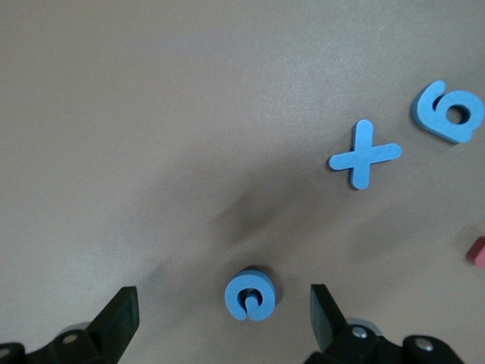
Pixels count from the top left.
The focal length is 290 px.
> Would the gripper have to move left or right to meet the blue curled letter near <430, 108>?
Right
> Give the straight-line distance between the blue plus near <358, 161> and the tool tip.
103 mm
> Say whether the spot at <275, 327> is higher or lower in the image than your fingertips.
Lower
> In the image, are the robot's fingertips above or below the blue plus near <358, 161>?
Below
